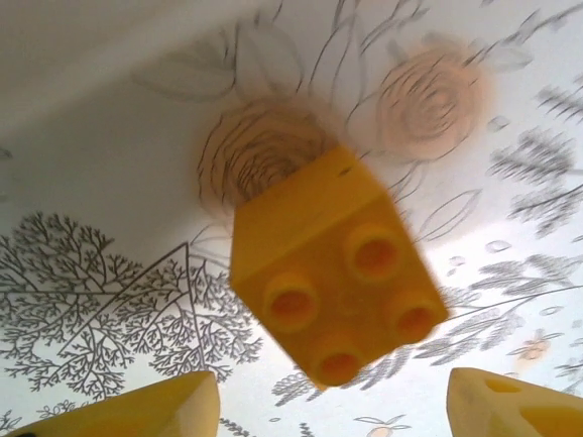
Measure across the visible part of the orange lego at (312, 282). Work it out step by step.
Physical span ≈ 2.9 cm
Endpoints: (257, 316), (404, 228)
Span in pixels = √((404 − 257)² + (316 − 228)²) = 171 px
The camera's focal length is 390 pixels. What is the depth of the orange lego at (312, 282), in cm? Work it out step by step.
Distance = focal length × physical span / span in pixels = 390 × 2.9 / 171 = 6.6 cm
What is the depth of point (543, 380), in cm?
15.0
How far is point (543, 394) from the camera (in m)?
0.075
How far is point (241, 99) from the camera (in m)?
0.090
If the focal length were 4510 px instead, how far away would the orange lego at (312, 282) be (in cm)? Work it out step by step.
Distance = focal length × physical span / span in pixels = 4510 × 2.9 / 171 = 76.5 cm
